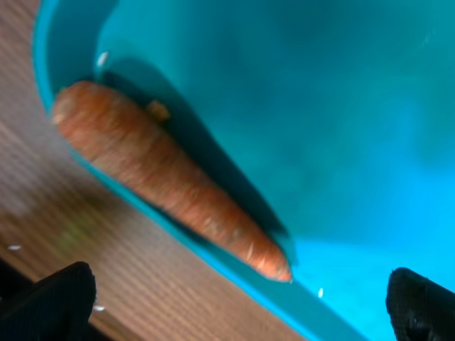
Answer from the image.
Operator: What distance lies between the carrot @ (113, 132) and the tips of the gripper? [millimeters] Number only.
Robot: 66
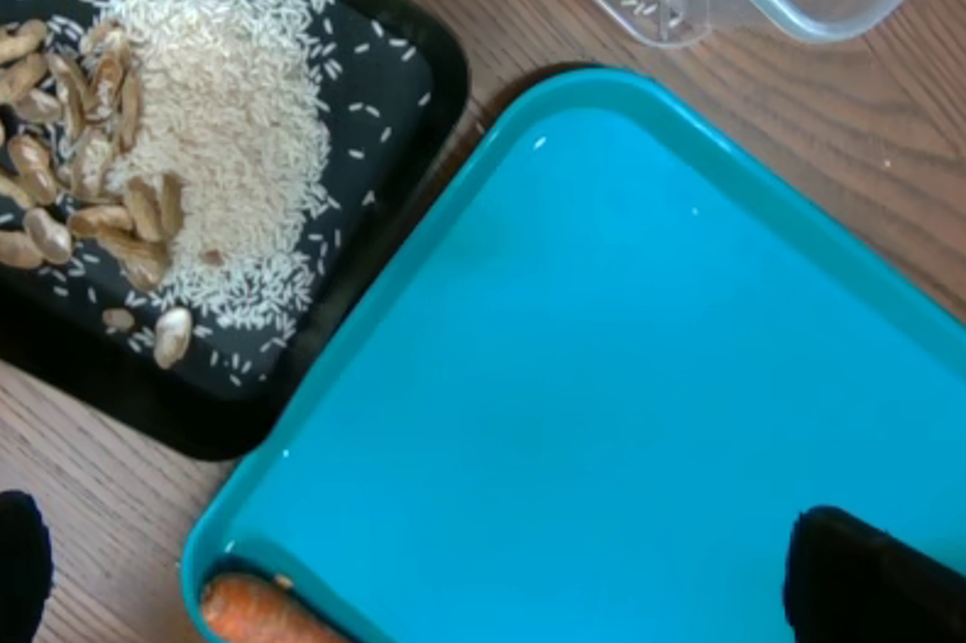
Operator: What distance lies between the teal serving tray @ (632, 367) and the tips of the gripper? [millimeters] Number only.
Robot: 262
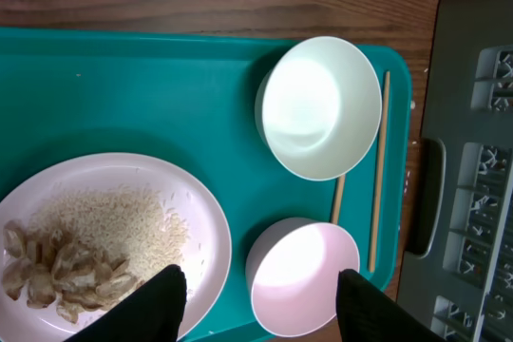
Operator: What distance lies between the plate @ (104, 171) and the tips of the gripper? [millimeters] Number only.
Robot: 187
